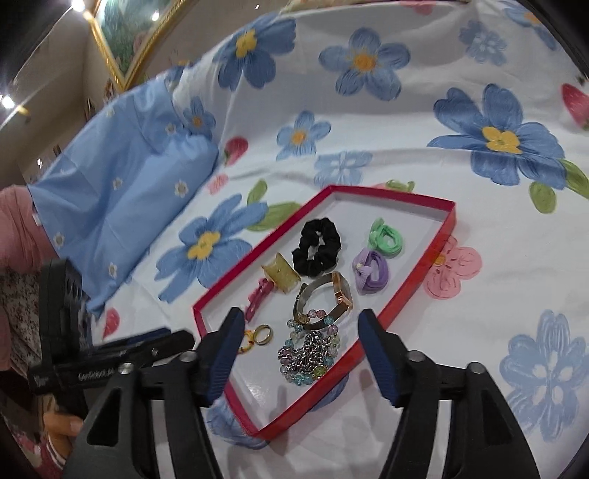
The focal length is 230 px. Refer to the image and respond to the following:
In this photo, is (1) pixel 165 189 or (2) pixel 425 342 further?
(1) pixel 165 189

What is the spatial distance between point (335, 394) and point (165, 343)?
13.8 centimetres

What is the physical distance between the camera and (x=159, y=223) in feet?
1.869

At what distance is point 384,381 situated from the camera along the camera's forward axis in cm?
7.4

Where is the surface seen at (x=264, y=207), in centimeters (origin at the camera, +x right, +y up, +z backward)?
(-6.6, 8.6, -42.3)

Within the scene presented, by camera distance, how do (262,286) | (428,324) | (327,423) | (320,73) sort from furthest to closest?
(320,73) → (262,286) → (428,324) → (327,423)

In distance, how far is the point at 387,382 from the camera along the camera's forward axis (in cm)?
7.1

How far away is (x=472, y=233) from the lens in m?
0.192

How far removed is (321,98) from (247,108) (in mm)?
217

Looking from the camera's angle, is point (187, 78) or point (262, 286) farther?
point (187, 78)

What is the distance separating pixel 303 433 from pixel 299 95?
57.9cm

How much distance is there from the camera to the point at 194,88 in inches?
20.97

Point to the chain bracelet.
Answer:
[307, 355]

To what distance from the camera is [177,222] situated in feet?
1.878

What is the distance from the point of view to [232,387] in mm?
184

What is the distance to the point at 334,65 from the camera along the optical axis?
0.345 metres

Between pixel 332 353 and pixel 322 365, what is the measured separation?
0.013 meters

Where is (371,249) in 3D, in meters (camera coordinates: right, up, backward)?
(0.078, 0.004, -0.235)
